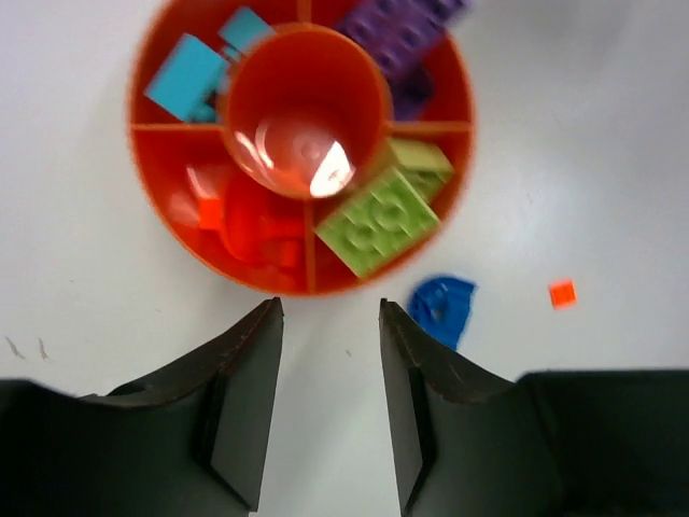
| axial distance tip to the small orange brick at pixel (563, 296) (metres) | 0.087 |
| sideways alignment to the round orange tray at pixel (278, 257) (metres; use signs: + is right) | -0.030 |
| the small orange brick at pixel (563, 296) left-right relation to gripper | right |
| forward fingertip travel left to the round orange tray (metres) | 0.061 |
